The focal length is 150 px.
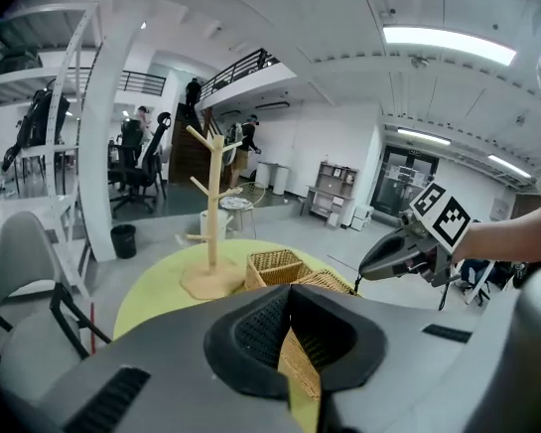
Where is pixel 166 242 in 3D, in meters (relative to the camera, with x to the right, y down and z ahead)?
(-1.193, 0.303, 1.560)

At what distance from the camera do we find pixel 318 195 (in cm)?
329.5

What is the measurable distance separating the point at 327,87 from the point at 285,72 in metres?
0.905

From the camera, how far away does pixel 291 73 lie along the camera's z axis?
1974mm

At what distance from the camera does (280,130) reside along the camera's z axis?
3748 mm

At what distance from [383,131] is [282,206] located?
134.53 inches

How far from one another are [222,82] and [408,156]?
21.643ft

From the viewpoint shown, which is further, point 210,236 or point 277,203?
point 277,203

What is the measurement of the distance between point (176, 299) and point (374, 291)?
5.976 feet

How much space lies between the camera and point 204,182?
3325mm

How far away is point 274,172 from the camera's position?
157.88 inches

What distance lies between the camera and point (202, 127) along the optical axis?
15.502ft

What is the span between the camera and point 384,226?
3668 mm

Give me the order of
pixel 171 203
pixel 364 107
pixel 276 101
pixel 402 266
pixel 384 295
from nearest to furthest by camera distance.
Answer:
pixel 402 266 < pixel 384 295 < pixel 171 203 < pixel 364 107 < pixel 276 101

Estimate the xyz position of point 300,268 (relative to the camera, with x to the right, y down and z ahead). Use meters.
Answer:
(0.072, 0.130, 0.357)

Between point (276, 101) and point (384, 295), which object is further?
point (276, 101)

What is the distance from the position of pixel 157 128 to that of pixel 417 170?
6.147m

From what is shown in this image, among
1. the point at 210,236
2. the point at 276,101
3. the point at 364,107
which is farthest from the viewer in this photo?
the point at 276,101

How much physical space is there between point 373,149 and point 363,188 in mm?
924

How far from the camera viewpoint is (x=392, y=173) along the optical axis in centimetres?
389.1

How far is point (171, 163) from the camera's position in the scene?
276.1cm

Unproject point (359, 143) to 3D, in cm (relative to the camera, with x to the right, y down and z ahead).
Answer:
(180.0, -150.3, 255.0)

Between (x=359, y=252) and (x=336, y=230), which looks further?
(x=336, y=230)
